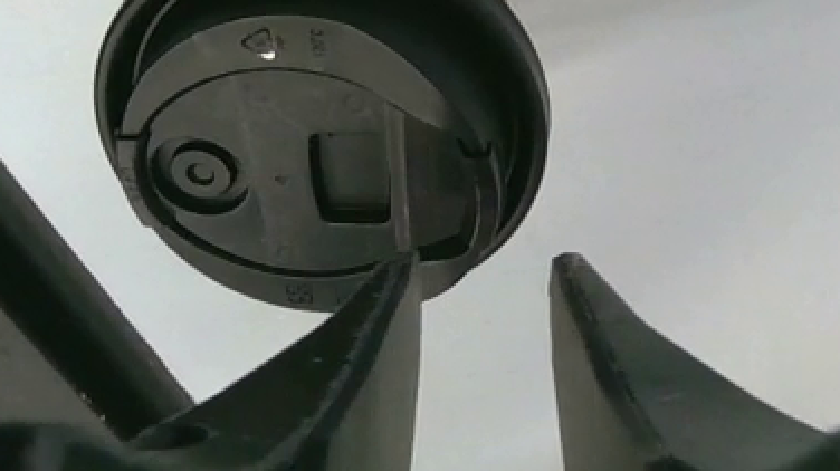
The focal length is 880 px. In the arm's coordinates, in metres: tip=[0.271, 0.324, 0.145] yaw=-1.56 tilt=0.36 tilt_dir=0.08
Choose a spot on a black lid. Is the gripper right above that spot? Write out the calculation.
Black lid: at (325, 106)
Spot straight below the gripper: (486, 213)
Gap right in the picture ≈ -0.028 m
Gap up in the picture ≈ 0.021 m
Picture right, in the arm's axes = (cos(yaw), sin(yaw)) = (cos(-1.56), sin(-1.56)) = (0.011, -1.000)
Picture up, in the arm's axes = (-sin(yaw), cos(yaw)) = (1.000, 0.011)
Move = gap right × picture right + gap up × picture up = -0.028 × (0.011, -1.000) + 0.021 × (1.000, 0.011) = (0.021, 0.028) m
Target = tip + move = (0.271, 0.324) + (0.021, 0.028) = (0.292, 0.352) m
Length of the move = √(0.021² + 0.028²) = 0.035 m
Lined up (within 0.02 m)? 0.035 ≥ 0.02, so no
